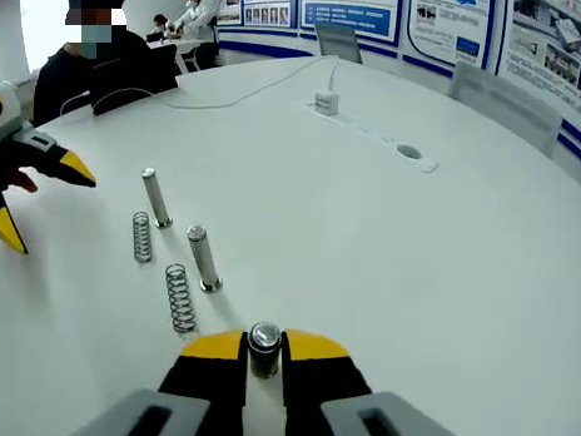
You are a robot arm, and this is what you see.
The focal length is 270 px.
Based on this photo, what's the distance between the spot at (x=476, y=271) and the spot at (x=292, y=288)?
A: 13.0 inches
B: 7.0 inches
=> B
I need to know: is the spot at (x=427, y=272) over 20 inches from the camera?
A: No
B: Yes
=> A
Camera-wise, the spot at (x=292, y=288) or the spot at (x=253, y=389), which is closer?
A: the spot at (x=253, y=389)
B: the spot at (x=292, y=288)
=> A
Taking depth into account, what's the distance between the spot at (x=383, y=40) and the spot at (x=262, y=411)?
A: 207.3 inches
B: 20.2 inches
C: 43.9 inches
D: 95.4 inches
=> D
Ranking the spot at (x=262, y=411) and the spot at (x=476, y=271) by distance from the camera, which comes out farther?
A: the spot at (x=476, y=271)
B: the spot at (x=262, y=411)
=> A
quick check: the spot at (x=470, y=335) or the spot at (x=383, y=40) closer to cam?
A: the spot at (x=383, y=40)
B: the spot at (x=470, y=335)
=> B
